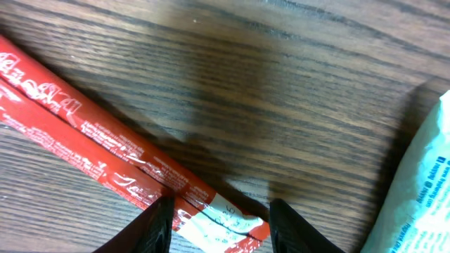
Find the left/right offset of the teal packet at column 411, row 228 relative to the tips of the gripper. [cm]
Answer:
6.4 centimeters to the right
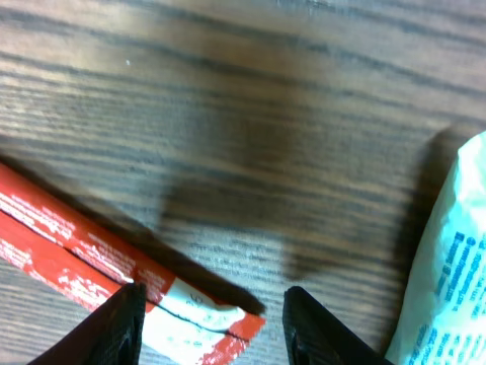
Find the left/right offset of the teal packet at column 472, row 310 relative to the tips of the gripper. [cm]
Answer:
6.0 centimeters to the right
